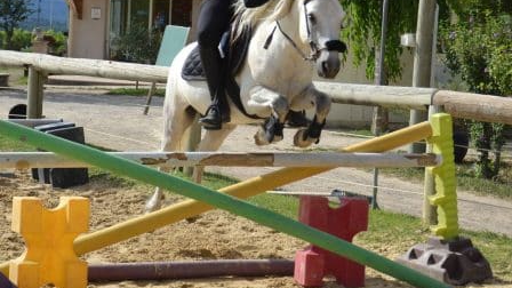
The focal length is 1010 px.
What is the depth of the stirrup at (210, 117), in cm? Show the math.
Opposite edges: (211, 104), (211, 130)
Physical span ≈ 17.1 cm
Span in pixels = 130 − 104 = 26 px
Distance = focal length × physical span / span in pixels = 1010 × 17.1 / 26 = 664.3 cm
